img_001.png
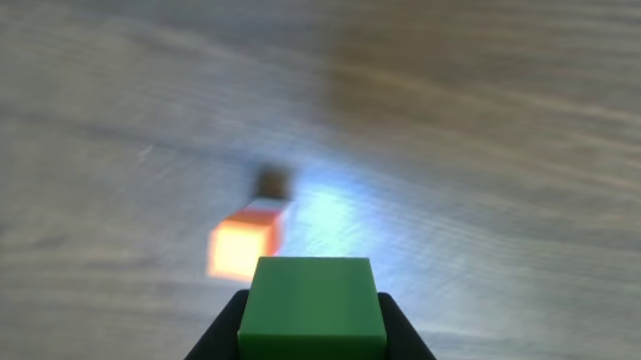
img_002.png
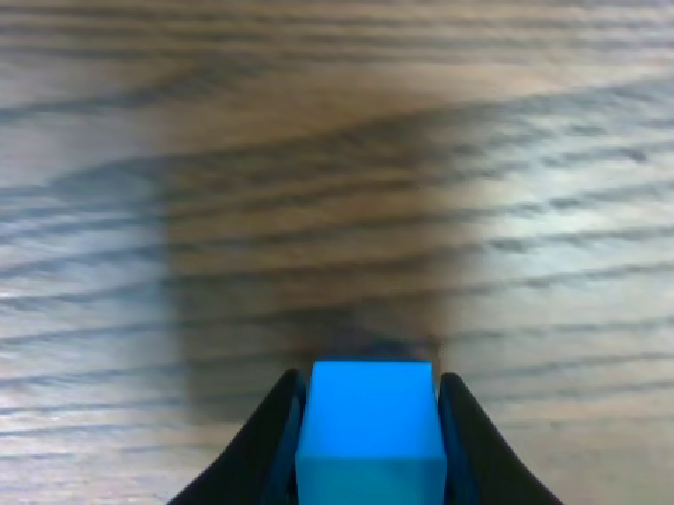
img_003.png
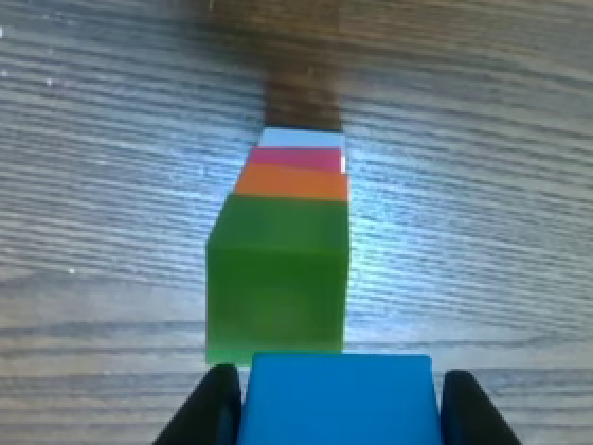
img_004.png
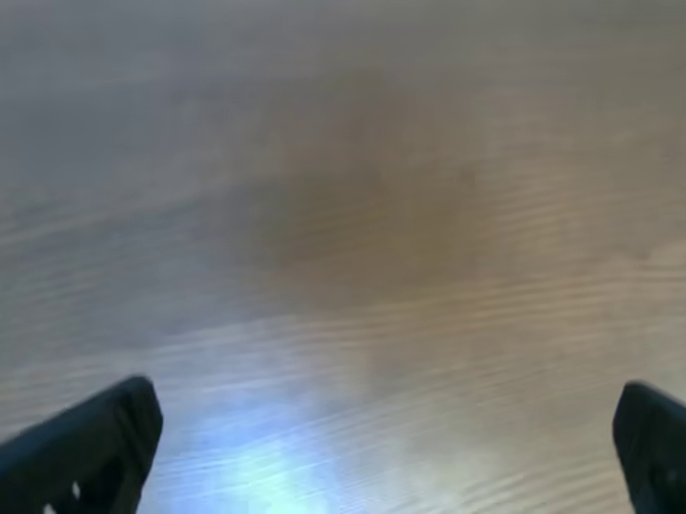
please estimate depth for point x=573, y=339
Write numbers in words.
sixteen inches
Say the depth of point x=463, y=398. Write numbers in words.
fifteen inches
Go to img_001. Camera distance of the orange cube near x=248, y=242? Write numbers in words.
nine inches
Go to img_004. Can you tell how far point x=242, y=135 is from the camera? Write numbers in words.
seventeen inches
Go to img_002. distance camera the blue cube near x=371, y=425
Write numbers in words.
three inches
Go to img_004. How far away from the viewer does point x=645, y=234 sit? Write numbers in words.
seventeen inches
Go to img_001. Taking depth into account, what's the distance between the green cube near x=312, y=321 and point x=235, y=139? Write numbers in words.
eight inches
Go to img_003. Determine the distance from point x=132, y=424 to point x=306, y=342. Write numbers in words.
six inches
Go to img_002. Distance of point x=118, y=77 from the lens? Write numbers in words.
three inches
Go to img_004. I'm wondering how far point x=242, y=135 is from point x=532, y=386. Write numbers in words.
thirteen inches
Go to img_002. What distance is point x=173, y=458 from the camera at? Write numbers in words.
four inches
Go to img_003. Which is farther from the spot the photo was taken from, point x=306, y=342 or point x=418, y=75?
point x=418, y=75
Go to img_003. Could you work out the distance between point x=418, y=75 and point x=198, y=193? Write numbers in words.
three inches
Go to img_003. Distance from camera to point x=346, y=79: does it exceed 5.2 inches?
yes
